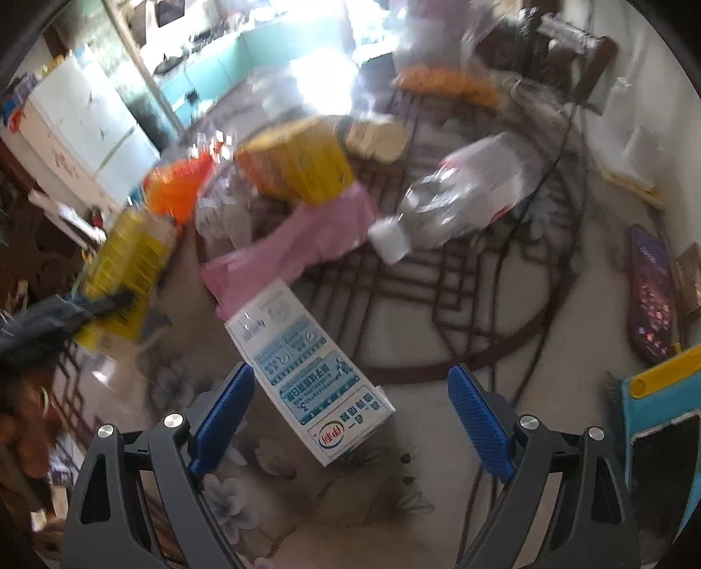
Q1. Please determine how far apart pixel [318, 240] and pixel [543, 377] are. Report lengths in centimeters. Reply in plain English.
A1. It's about 19.9 centimeters.

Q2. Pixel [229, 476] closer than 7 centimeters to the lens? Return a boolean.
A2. false

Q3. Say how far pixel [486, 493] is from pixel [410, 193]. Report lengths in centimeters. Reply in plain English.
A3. Approximately 22.9 centimeters.

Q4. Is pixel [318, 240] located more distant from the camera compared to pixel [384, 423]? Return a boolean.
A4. true

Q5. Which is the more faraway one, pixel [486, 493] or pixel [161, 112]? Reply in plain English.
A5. Pixel [161, 112] is further.

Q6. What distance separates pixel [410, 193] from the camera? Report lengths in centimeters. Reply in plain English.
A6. Depth: 19.2 centimeters.

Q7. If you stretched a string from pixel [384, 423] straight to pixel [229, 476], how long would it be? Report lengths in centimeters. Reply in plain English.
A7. It's about 12.9 centimeters.

